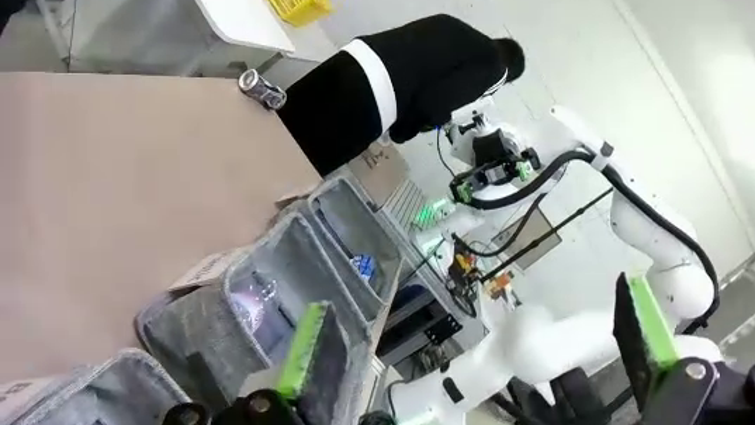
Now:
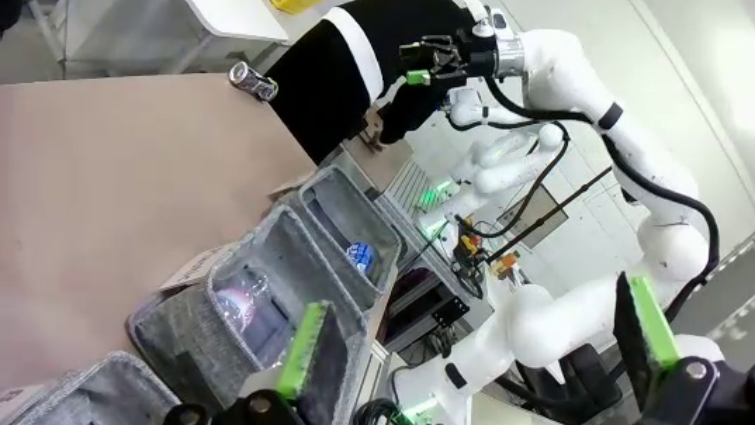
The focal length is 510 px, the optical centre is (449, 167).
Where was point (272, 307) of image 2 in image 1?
[278, 314]
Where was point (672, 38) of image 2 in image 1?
[672, 67]
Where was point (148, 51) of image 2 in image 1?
[151, 55]
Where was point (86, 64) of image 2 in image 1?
[91, 63]
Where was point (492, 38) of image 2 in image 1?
moved
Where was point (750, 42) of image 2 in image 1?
[749, 73]
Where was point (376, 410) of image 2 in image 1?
[373, 422]
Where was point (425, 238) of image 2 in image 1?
[421, 255]
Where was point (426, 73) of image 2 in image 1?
moved
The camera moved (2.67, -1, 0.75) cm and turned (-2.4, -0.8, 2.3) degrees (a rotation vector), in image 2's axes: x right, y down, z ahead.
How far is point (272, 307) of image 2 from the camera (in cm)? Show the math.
Match in image 1: (278, 314)
Lens distortion: too large to triangulate
Estimated depth ≈ 65.6 cm
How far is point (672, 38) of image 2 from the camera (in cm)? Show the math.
Match in image 1: (672, 67)
Lens distortion: too large to triangulate
Estimated depth ≈ 357.0 cm
